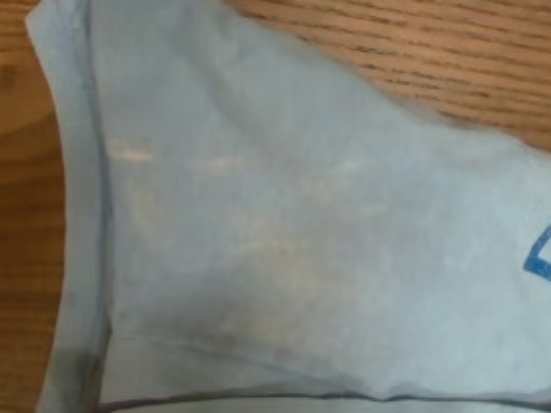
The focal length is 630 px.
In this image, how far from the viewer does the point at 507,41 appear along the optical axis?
223 millimetres

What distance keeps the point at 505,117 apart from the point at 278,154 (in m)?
0.079

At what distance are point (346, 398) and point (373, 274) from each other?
45mm

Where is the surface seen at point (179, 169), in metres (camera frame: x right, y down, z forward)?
(-0.033, -0.012, 0.213)

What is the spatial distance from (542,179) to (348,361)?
0.090m

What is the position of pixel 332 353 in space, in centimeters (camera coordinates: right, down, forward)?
(2.0, 5.2, 22.1)

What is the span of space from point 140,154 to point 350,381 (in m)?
0.107

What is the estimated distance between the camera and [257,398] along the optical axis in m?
0.224

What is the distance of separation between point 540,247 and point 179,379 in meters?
0.133

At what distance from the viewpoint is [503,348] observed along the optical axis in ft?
0.738

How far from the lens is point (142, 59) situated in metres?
0.208

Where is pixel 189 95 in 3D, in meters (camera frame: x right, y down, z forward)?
(-0.029, -0.037, 0.211)

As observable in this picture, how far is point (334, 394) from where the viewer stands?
0.736 feet

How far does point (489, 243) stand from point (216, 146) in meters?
0.099

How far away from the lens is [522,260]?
8.76 inches

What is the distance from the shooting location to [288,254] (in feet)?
0.722

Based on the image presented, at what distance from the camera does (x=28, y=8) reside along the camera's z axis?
205 millimetres

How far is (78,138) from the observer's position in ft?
0.685
